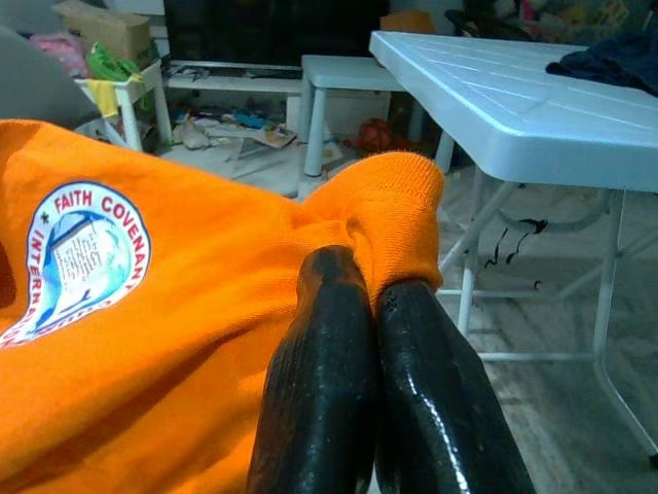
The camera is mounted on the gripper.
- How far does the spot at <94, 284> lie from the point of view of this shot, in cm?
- Looks like 16 cm.
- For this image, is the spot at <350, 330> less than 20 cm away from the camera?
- Yep
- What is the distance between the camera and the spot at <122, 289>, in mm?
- It's 141 mm away.
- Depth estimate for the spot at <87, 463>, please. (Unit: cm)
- Its depth is about 10 cm.
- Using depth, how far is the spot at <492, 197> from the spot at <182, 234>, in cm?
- It's about 72 cm.
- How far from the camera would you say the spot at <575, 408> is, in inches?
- Close to 40 in.
